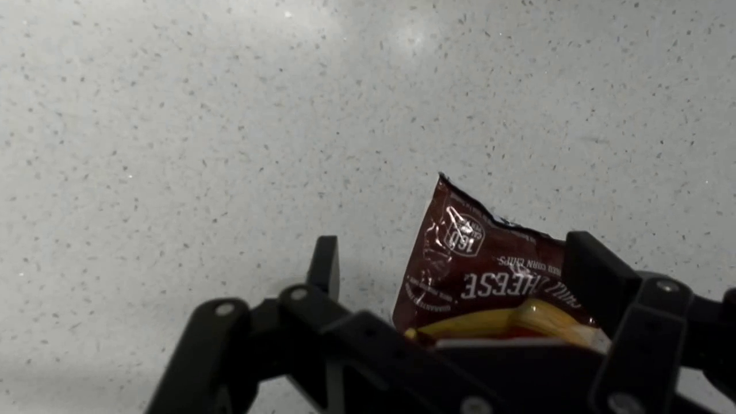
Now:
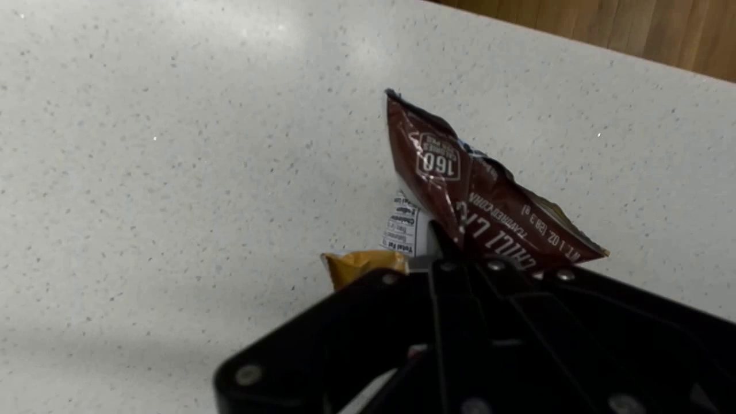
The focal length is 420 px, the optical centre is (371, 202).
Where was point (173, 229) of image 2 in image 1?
[290, 130]
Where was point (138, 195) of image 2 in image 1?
[247, 85]
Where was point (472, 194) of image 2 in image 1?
moved
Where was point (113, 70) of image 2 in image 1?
out of view
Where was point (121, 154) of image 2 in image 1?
[227, 29]
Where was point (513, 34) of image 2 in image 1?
out of view
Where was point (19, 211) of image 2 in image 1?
[101, 104]
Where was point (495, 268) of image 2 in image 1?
on the gripper
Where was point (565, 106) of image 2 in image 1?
out of view
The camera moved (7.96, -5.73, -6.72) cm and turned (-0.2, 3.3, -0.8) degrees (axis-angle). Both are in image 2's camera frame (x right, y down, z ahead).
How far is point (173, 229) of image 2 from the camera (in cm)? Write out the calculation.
In image 1: (290, 130)
Lens distortion: small
Corrected for the turn = (290, 130) rotated by (0.2, -3.3, 0.8) degrees = (266, 126)
Disparity in y = 126 - 229 = -103 px
Pixels from centre = 126 - 202 = -76 px
Depth = (focal length * move down - pixels from centre * move ahead) / disparity = (420 * (-5.73) - (-76) * (-6.72)) / (-103) = (-2406.6 - 510.72) / (-103) = -2917.32 / (-103) = 28.3 cm
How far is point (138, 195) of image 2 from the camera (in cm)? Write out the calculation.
In image 1: (247, 85)
Lens distortion: small
Corrected for the turn = (247, 85) rotated by (0.2, -3.3, 0.8) degrees = (222, 79)
Disparity in y = 79 - 195 = -116 px
Pixels from centre = 79 - 202 = -123 px
Depth = (focal length * move down - pixels from centre * move ahead) / disparity = (420 * (-5.73) - (-123) * (-6.72)) / (-116) = (-2406.6 - 826.56) / (-116) = -3233.16 / (-116) = 27.9 cm
